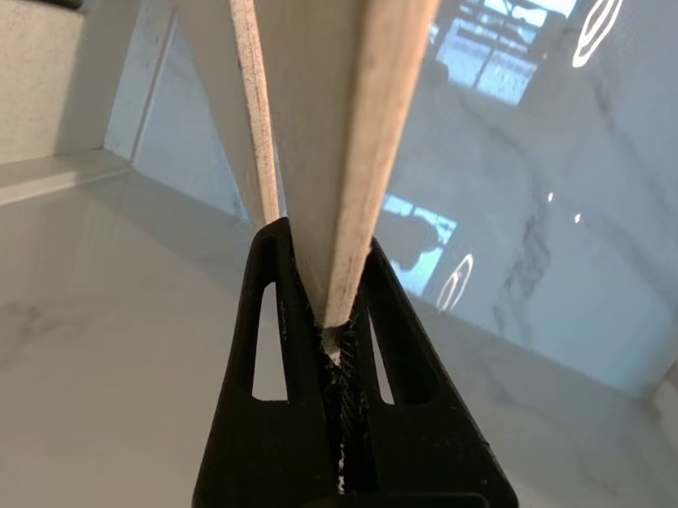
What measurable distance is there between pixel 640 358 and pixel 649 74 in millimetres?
317

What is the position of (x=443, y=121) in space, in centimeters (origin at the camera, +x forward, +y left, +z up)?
(62.8, -11.4, 15.0)

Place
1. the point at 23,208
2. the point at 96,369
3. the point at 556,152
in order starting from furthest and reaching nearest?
the point at 556,152, the point at 23,208, the point at 96,369

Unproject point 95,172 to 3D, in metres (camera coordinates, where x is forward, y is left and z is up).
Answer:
(0.592, 0.283, 0.095)

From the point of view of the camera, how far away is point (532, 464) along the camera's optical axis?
47.4 cm

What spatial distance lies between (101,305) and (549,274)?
0.496 metres

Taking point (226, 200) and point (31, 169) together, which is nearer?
point (31, 169)

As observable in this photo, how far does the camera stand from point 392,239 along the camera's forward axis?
666 millimetres

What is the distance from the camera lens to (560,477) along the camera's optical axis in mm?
479

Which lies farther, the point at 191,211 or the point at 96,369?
the point at 191,211

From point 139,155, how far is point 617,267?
0.582 m

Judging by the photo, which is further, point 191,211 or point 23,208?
point 191,211

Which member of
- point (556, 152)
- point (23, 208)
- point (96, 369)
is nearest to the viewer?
point (96, 369)

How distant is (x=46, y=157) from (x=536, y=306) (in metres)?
0.586

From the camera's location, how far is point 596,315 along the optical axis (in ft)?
2.176

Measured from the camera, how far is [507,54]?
596mm

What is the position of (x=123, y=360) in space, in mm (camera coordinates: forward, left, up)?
(349, 147, -72)

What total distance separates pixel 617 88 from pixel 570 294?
0.227m

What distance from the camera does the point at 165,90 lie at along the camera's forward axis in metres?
0.638

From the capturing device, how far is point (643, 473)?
0.541 meters

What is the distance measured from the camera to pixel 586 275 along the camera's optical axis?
651 mm

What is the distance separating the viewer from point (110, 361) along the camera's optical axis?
0.344 metres

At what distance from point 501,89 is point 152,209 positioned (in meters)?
0.406
